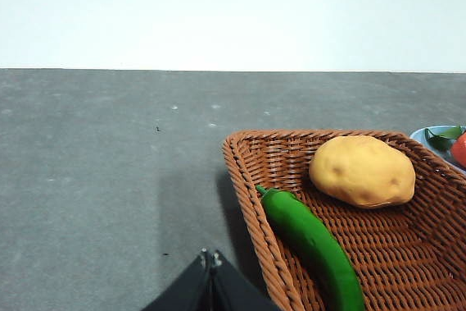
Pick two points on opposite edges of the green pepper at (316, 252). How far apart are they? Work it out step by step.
Physical span ≈ 3.1 cm
Endpoints: (302, 262), (336, 241)
Span in pixels = sqrt((336 - 302)^2 + (262 - 241)^2) = 40 px
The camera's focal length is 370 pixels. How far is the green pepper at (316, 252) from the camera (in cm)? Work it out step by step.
Distance from the camera = focal length * physical span / span in pixels = 370 * 3.1 / 40 = 28.7 cm
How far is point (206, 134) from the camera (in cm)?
50.1
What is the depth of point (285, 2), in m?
0.696
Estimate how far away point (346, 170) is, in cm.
31.9
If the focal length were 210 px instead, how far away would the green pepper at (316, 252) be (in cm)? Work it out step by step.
Distance from the camera = focal length * physical span / span in pixels = 210 * 3.1 / 40 = 16.3 cm
